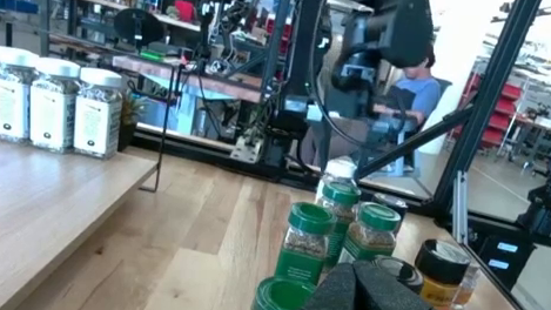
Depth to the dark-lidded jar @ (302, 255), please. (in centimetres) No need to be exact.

35 centimeters

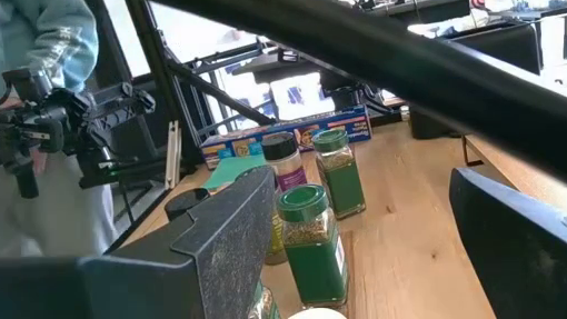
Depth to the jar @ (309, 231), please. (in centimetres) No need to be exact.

31 centimeters

